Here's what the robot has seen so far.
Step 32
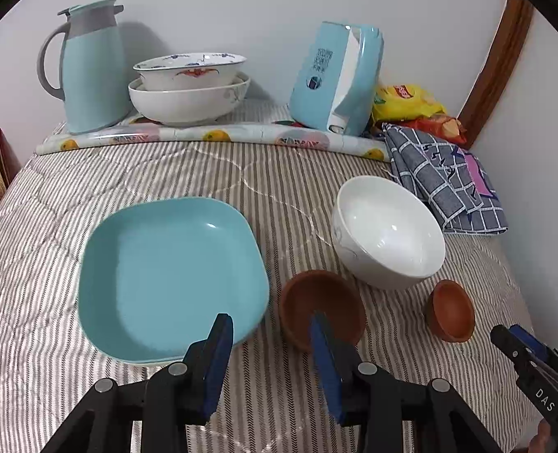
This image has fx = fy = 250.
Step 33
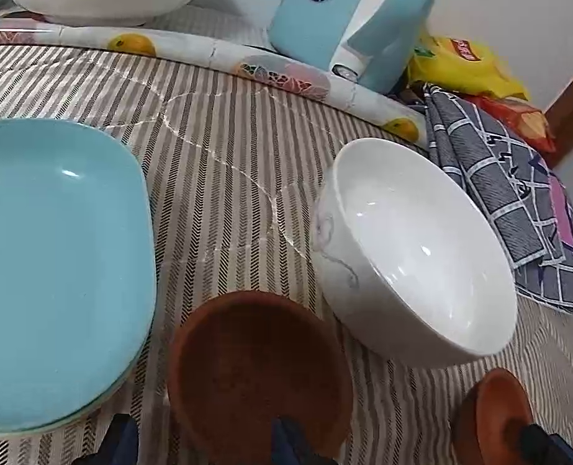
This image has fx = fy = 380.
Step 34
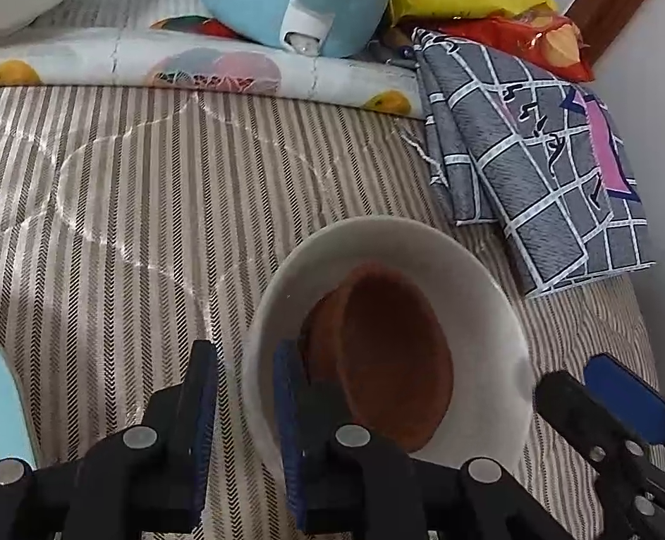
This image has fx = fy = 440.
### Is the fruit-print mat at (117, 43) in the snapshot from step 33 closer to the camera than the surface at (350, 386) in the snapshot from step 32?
no

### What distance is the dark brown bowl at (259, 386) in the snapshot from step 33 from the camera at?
roughly 14.1 cm

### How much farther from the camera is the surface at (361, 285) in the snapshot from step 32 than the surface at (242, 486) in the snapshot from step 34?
7.6 cm

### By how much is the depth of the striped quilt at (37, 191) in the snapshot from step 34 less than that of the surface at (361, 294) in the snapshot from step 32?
5.8 cm

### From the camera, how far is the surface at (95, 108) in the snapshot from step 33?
roughly 21.8 cm

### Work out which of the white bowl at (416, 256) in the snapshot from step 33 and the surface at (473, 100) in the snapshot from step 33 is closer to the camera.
the white bowl at (416, 256) in the snapshot from step 33

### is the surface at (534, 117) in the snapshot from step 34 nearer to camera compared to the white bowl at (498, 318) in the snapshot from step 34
no

